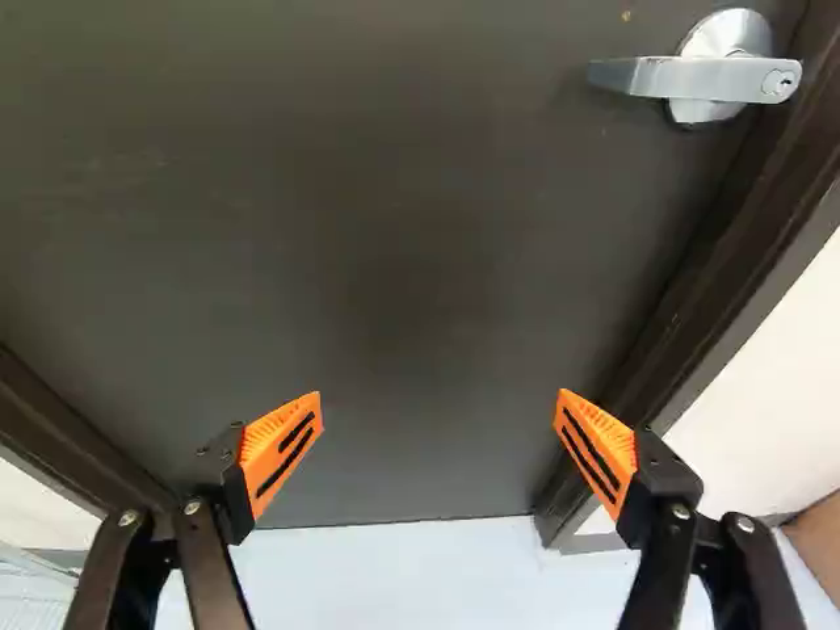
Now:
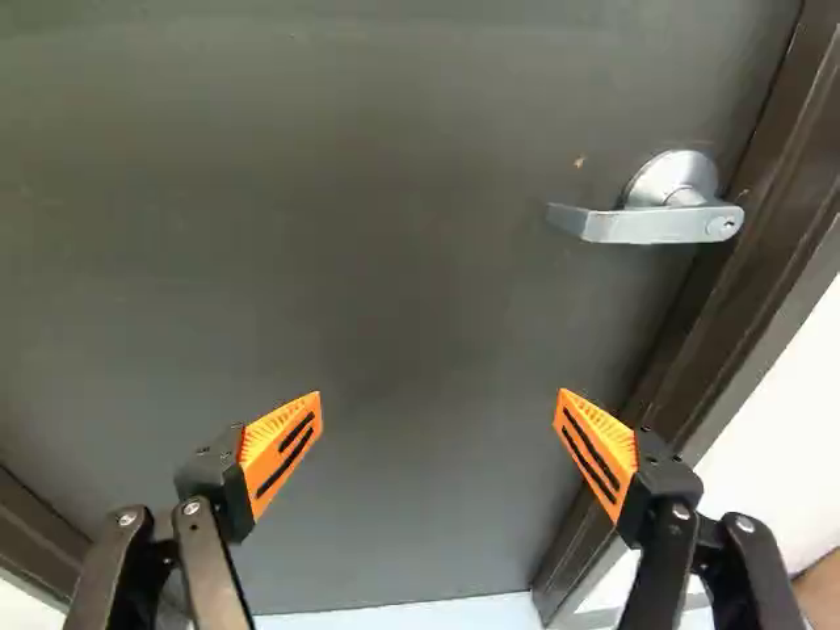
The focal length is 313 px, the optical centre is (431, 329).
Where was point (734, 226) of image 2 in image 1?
[790, 85]
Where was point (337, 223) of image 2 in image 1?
[358, 82]
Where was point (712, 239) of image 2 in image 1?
[767, 100]
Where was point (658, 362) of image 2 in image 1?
[687, 271]
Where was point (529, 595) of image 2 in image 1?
[531, 519]
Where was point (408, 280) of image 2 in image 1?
[432, 158]
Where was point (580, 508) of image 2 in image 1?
hidden
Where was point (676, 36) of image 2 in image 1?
out of view
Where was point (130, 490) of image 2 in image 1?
[153, 393]
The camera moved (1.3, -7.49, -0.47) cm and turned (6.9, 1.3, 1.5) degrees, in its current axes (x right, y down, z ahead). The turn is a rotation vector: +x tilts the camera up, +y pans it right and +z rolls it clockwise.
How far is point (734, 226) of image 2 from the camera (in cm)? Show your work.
Match in image 1: (790, 85)
Lens distortion: too large to triangulate
Depth ≈ 23.6 cm
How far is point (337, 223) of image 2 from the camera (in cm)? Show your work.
Match in image 1: (358, 82)
Lens distortion: small
Corrected for the turn = (358, 82) rotated by (-6.9, -1.3, -1.5) degrees = (351, 139)
Disparity in y = 139 - 223 = -84 px
Pixels from centre = 139 - 329 = -190 px
Depth = (focal length × move down - pixels from centre × move ahead) / disparity = (313 × (-7.49) - (-190) × (-0.47)) / (-84) = (-2344.37 - 89.3) / (-84) = -2433.67 / (-84) = 29.0 cm
